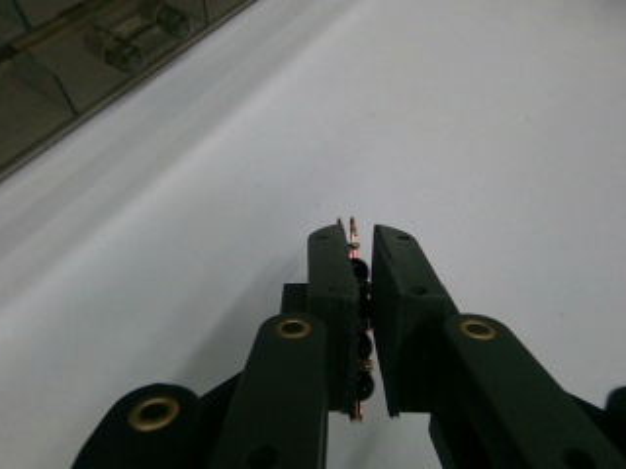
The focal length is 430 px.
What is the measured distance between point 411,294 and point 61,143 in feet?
0.483

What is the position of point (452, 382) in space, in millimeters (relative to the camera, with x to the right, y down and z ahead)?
(23, 24, 69)

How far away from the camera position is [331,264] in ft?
0.293

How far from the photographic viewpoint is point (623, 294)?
0.482 ft

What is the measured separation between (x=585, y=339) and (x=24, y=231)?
0.190 meters

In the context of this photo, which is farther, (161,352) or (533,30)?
(533,30)

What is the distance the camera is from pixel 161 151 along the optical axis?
16.3cm

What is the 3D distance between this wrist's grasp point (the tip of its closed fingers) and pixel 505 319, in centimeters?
6.2

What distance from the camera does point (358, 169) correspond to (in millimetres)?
166

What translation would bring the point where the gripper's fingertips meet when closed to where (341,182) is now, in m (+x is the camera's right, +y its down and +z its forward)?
(-0.001, -0.027, 0.048)

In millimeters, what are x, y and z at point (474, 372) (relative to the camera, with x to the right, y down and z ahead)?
(24, 20, 62)

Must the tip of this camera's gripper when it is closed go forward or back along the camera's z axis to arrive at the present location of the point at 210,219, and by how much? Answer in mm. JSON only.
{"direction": "forward", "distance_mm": 37}

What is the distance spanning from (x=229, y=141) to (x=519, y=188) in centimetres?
11.6

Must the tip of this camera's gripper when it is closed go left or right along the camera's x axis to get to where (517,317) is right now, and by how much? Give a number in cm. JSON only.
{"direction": "right", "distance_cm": 5.6}

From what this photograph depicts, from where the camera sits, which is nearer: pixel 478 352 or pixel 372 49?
pixel 478 352

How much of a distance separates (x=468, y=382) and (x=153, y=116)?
0.512ft

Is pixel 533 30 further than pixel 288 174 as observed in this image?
Yes

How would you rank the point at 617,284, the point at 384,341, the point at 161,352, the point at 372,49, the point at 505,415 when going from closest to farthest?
1. the point at 505,415
2. the point at 384,341
3. the point at 161,352
4. the point at 617,284
5. the point at 372,49

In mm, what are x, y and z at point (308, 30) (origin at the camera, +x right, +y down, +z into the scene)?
(-2, -100, 206)

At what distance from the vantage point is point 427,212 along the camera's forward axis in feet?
0.519

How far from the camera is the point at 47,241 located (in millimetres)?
141

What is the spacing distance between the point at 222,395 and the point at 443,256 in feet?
0.338

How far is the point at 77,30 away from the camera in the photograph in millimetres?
140

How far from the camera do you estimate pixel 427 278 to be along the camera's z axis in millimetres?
82

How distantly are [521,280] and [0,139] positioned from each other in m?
0.180

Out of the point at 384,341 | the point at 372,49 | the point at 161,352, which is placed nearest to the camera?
the point at 384,341

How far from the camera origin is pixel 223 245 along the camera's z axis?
5.72 inches
